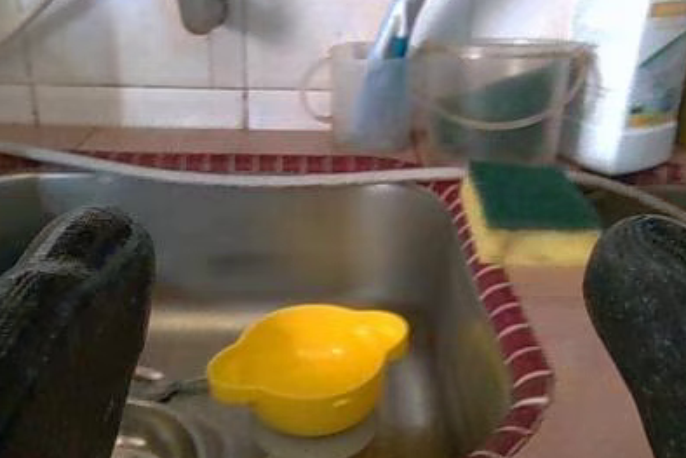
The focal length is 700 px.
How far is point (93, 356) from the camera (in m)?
0.077
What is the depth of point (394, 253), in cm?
55.1
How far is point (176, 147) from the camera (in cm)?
58.4
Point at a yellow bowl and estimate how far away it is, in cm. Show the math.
Pixel: (303, 364)
Edge pixels: (211, 359), (380, 378)
Apparent size = √((380 - 211)² + (378 - 359)²) = 170 px
Physical size ≈ 11.7 cm
Distance from the camera = focal length · physical size / apparent size = 700 · 11.7 / 170 = 48.2 cm
